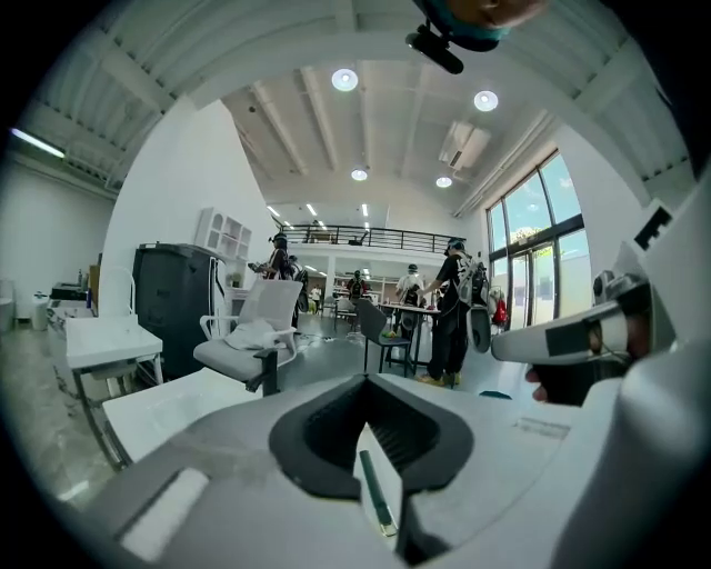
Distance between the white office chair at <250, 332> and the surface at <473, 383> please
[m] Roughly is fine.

Around 2.1 m.

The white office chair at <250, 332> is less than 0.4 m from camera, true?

no

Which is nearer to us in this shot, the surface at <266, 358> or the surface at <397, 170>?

It looks like the surface at <266, 358> is nearer.

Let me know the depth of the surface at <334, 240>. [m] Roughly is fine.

Roughly 6.1 m.

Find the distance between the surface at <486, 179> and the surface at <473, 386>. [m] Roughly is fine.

Around 5.1 m.

